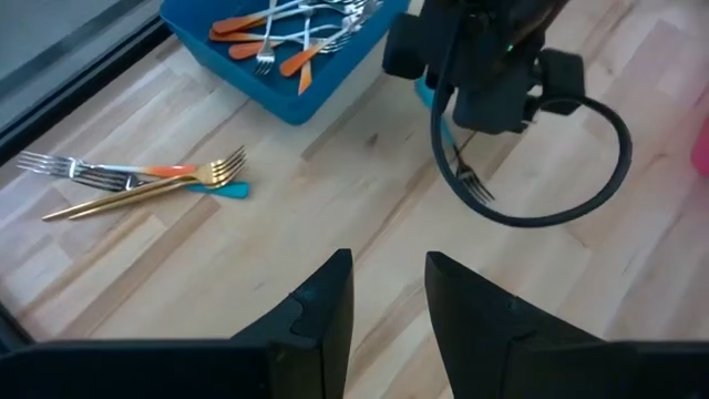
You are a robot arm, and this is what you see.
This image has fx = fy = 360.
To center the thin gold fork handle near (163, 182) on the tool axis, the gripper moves 8.5 inches left and 2.0 inches down.
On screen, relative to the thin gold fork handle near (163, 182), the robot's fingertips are lower.
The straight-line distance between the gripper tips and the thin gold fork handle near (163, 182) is 13.5 inches.
